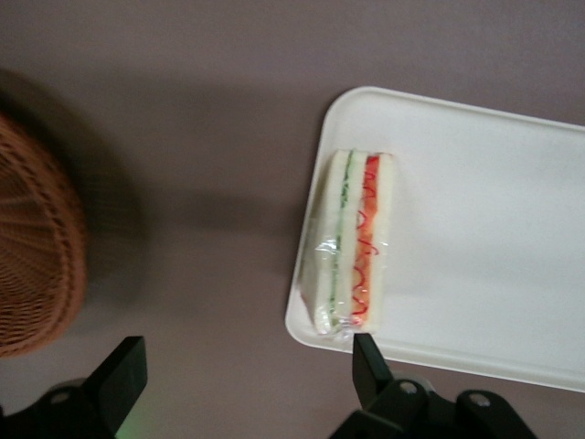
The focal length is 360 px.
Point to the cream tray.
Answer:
(476, 219)

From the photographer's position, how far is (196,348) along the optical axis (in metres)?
0.41

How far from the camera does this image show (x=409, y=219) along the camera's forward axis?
0.32 m

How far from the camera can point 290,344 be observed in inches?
15.70

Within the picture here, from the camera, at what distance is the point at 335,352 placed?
0.40 m

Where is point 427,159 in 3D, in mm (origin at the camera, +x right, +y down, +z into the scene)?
(111, -54, 296)

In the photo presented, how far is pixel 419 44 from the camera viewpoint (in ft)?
0.86

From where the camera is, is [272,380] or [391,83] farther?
[272,380]

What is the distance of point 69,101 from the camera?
297 mm

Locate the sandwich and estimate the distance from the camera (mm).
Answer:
[356, 242], 270 mm

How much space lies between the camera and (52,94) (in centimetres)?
29.6

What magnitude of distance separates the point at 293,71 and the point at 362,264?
0.16 m

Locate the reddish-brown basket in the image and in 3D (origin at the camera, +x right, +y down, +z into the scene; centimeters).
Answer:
[37,256], at (-25.9, 3.2, 35.3)

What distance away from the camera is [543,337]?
369 millimetres

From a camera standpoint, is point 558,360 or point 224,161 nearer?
point 224,161

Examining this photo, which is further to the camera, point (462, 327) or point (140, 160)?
point (462, 327)

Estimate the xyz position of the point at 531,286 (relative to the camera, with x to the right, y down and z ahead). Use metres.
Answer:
(0.231, 0.061, 0.344)

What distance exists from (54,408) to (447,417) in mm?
109

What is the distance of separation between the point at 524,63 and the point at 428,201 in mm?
124

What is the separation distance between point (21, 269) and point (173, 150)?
212 millimetres
